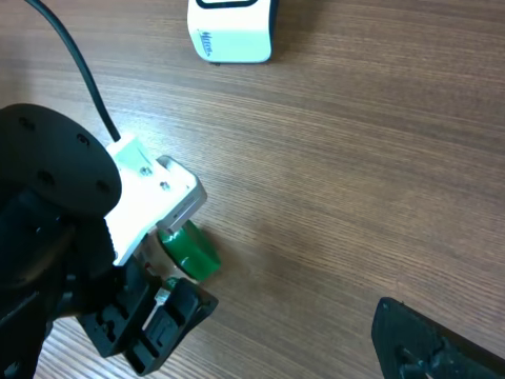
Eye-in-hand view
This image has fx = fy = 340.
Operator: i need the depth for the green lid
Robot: about 30.2cm
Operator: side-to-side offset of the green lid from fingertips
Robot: left: 2.0cm
